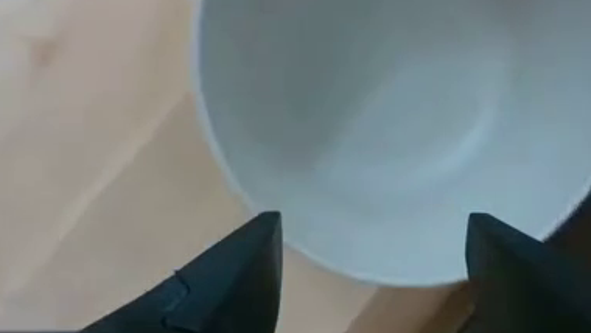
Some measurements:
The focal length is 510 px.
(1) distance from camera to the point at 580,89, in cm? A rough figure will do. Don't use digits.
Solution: twenty centimetres
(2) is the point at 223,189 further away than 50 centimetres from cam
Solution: nope
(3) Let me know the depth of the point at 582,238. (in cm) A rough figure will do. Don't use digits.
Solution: twenty-seven centimetres
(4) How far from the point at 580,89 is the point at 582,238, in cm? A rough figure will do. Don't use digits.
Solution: ten centimetres
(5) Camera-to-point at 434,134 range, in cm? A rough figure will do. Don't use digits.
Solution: twenty-five centimetres
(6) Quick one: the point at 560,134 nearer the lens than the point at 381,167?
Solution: yep
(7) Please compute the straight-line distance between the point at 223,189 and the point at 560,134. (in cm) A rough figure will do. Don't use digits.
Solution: fifteen centimetres
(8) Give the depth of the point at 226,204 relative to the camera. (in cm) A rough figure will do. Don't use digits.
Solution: twenty-four centimetres
